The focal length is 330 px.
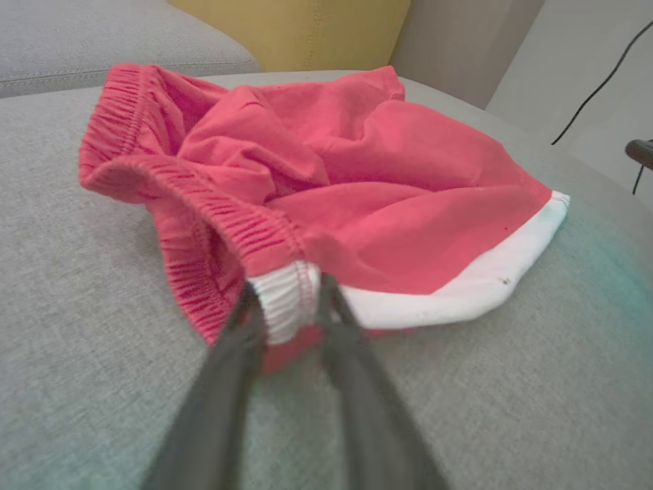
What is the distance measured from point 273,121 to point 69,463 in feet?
0.464

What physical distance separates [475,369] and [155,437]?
0.126 m

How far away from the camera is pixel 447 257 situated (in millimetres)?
177

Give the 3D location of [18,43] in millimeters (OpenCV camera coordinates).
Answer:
(-350, -232, 338)

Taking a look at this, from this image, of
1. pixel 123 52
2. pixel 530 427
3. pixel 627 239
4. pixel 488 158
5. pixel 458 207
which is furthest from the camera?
pixel 123 52

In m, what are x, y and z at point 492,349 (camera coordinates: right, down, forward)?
(0.075, 0.048, 0.156)

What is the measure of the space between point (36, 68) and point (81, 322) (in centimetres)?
40.5

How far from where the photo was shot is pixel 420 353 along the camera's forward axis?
0.140 meters

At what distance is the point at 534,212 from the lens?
25.2 cm

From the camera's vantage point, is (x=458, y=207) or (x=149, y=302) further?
(x=458, y=207)

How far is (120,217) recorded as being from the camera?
140 mm

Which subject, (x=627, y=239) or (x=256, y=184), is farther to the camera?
(x=627, y=239)

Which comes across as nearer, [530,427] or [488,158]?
[530,427]

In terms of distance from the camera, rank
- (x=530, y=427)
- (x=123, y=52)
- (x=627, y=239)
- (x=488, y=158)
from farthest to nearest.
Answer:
(x=123, y=52) > (x=627, y=239) > (x=488, y=158) > (x=530, y=427)

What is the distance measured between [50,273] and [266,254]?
0.089m

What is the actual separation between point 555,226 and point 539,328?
0.107 metres

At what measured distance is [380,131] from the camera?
206 mm

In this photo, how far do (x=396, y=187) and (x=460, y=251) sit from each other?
0.049m

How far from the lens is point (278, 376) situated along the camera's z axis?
4.39 inches

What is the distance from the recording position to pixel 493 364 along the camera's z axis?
151 mm

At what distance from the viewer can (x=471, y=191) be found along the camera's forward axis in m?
0.202

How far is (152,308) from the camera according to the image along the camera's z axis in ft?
0.374

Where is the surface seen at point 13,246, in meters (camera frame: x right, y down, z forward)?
(-0.121, 0.000, 0.114)
